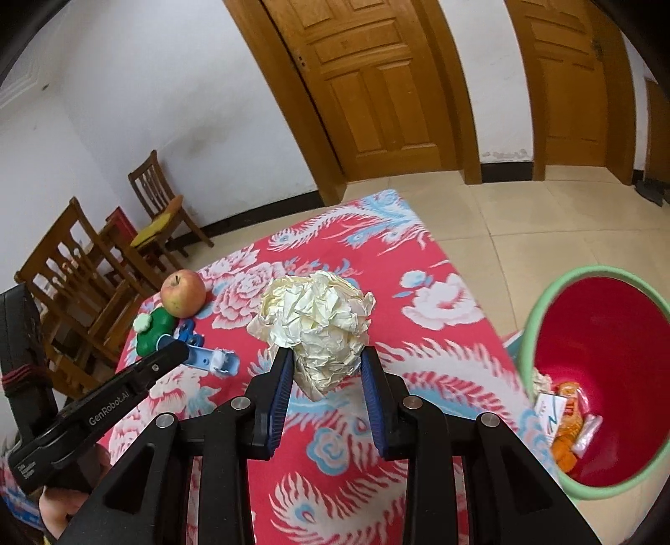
Question: Please report the distance between the lens and the bin at (x=539, y=319). Use a full sentence.
Answer: From where the picture was taken, the bin at (x=539, y=319) is about 179 millimeters away.

Question: How far is the wooden panelled door at (x=376, y=84) from me, looking through this camera? Use a full sentence.
Answer: Seen from the camera, the wooden panelled door at (x=376, y=84) lies at a depth of 1138 millimeters.

Question: Need to know how much deeper point (x=448, y=146) is than point (x=120, y=334). Use a full sentence.
Answer: Compared with point (x=120, y=334), point (x=448, y=146) is farther from the lens by 477 millimeters.

Question: what's the real distance point (x=448, y=146) to the bin at (x=539, y=319)
Use a full sentence.
Answer: A straight line from point (x=448, y=146) to the bin at (x=539, y=319) would be 1523 millimeters long.

Question: What's the depth of point (x=395, y=263) in this frame? Tell me briefly.
Answer: The picture puts point (x=395, y=263) at a depth of 268 millimeters.

Question: How far from the camera would you say point (x=496, y=136) is? Tell me briefly.
Answer: Point (x=496, y=136) has a depth from the camera of 981 millimeters.

Question: I'm trying to figure out how much farther back point (x=291, y=142) is than point (x=314, y=374). Any idea? Use a full sentence.
Answer: The distance from the camera to point (x=291, y=142) exceeds that to point (x=314, y=374) by 1198 millimeters.

